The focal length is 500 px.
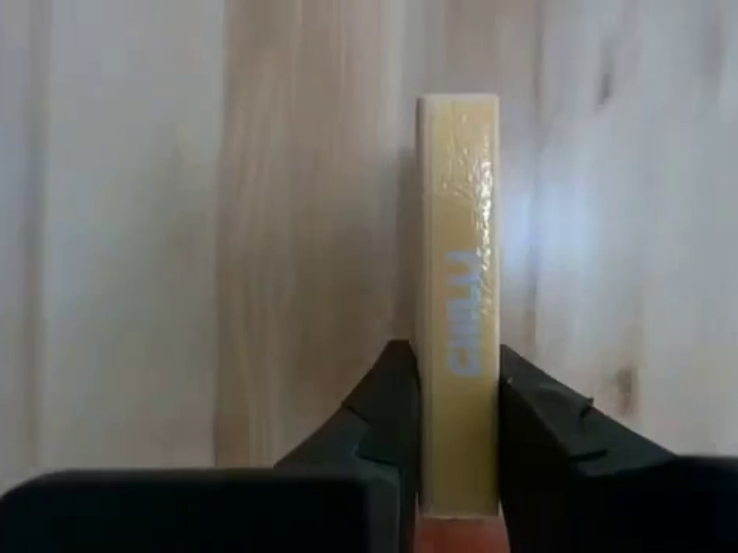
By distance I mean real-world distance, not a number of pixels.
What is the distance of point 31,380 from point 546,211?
0.138m

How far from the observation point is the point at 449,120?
8.6 centimetres

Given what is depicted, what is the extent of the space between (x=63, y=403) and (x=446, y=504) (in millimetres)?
103

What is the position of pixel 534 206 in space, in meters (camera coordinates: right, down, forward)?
(0.042, -0.018, 0.124)

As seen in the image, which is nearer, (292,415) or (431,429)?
(431,429)

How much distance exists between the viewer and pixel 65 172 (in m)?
0.131

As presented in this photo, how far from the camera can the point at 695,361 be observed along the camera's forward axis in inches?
4.76

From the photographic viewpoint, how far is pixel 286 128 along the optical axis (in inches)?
5.03

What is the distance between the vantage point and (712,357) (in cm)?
12.1

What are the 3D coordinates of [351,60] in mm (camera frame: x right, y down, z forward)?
(-4, -55, 127)

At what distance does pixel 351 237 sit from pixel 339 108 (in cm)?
3.3

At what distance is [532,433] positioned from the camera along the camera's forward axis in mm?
73

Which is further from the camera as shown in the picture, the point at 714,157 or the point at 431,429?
the point at 714,157

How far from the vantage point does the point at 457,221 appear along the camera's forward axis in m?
0.085

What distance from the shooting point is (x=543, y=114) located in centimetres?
12.4

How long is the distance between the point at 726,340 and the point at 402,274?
0.085 metres

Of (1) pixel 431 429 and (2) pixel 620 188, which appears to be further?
(2) pixel 620 188
